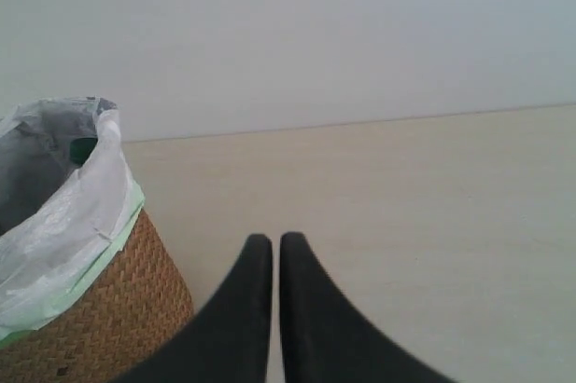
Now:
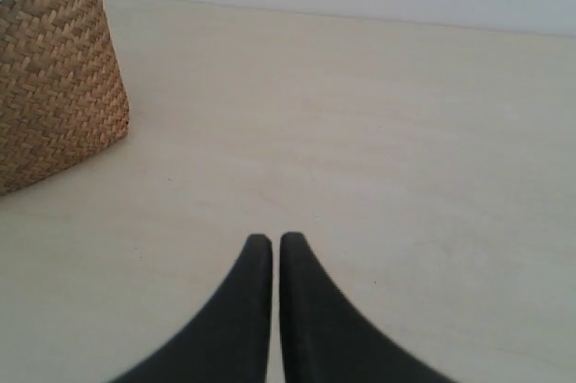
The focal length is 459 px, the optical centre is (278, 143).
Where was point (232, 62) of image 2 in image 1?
[265, 207]
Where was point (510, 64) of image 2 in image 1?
[517, 154]
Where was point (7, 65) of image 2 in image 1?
[97, 331]
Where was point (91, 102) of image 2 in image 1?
[164, 317]
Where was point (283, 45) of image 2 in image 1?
[304, 174]
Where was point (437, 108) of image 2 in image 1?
[462, 226]
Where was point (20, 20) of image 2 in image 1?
[99, 295]
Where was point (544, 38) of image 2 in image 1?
[542, 112]
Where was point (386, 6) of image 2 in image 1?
[387, 110]
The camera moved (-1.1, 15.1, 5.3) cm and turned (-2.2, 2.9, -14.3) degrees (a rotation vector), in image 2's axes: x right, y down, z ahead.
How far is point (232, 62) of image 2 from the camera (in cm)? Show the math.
In image 1: (265, 207)
Lens distortion: small
With the camera's turn undone = (265, 207) rotated by (2.2, -2.9, 14.3) degrees = (229, 181)
Disparity in y = 181 - 62 = 119 px
Pixels from centre = 181 - 143 = 38 px
Depth = (focal length * move down - pixels from centre * move ahead) / disparity = (459 * 15.1 - 38 * 5.3) / 119 = (6930.9 - 201.4) / 119 = 6729.5 / 119 = 56.6 cm
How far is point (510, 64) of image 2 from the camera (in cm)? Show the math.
In image 1: (517, 154)
Lens distortion: small
With the camera's turn undone = (517, 154) rotated by (2.2, -2.9, 14.3) degrees = (480, 191)
Disparity in y = 191 - 64 = 127 px
Pixels from centre = 191 - 143 = 48 px
Depth = (focal length * move down - pixels from centre * move ahead) / disparity = (459 * 15.1 - 48 * 5.3) / 127 = (6930.9 - 254.4) / 127 = 6676.5 / 127 = 52.6 cm
